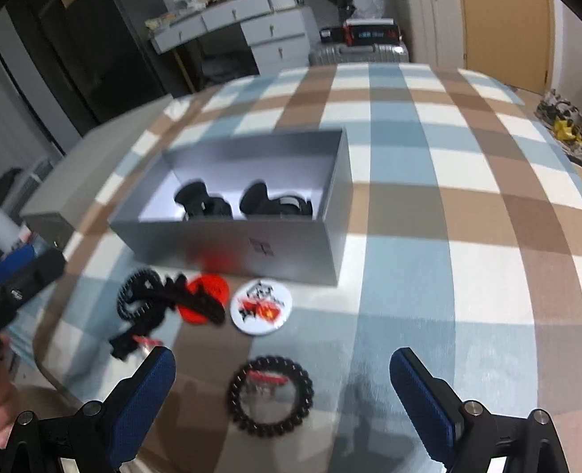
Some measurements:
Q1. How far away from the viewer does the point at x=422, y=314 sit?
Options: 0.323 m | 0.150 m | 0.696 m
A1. 0.150 m

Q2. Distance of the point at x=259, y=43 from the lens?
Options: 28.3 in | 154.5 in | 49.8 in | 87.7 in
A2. 49.8 in

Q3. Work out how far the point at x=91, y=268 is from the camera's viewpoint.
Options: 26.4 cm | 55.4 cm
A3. 26.4 cm

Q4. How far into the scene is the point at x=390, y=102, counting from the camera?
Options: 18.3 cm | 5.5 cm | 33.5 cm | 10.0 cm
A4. 33.5 cm

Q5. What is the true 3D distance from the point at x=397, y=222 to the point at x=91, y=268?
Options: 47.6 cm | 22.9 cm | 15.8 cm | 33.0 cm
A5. 33.0 cm

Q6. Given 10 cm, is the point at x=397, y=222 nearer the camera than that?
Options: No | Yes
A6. No

